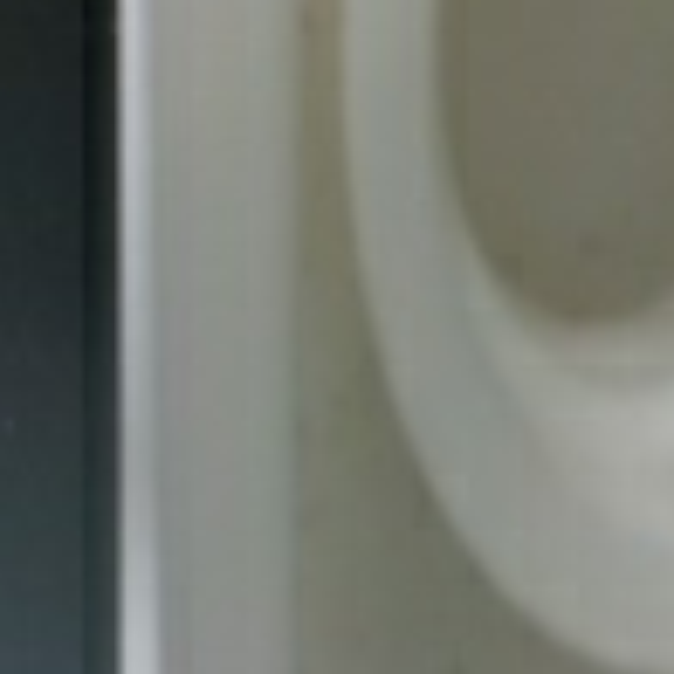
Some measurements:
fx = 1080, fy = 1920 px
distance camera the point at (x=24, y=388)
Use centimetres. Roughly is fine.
About 12 centimetres
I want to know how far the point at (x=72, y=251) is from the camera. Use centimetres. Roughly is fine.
About 12 centimetres
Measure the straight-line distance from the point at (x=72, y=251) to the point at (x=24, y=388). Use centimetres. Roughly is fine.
About 1 centimetre
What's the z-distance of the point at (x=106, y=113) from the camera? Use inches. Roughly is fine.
About 5 inches
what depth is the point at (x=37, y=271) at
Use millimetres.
About 119 millimetres
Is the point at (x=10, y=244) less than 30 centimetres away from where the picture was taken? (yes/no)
Yes
